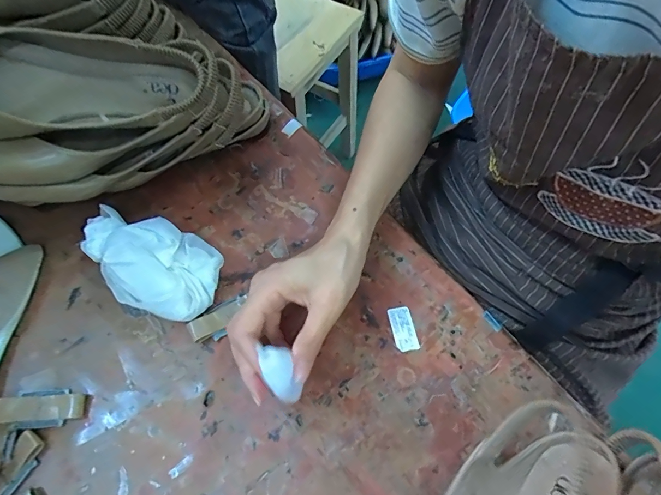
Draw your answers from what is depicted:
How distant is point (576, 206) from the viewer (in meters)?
0.278

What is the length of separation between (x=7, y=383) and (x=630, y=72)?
479mm

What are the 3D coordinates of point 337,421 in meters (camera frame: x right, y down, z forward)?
(0.005, 0.143, 0.308)

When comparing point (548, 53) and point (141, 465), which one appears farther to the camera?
point (141, 465)

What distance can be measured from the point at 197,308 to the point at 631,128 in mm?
324

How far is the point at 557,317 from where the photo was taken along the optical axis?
1.163ft

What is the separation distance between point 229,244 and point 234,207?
46mm

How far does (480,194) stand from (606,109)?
189mm

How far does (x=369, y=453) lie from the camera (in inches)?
11.71

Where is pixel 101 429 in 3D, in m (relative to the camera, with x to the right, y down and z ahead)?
(-0.188, 0.149, 0.306)

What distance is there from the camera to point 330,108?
3.790 ft

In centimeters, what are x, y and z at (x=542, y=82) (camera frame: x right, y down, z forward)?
(10.8, -8.4, 18.9)

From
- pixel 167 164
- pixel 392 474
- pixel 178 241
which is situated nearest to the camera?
pixel 392 474

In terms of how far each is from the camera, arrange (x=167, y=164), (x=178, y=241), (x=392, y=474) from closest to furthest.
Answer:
(x=392, y=474)
(x=178, y=241)
(x=167, y=164)

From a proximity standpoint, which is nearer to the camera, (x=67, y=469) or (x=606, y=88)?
(x=606, y=88)

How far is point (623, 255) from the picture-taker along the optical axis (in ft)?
1.011

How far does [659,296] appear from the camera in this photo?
1.164 feet

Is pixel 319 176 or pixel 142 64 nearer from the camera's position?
pixel 142 64

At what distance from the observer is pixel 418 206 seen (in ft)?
1.481

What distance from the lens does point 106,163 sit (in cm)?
33.2

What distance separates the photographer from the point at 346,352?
332 mm

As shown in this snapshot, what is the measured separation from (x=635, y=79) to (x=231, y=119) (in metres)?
0.326

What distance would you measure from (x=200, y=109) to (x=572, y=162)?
0.305m
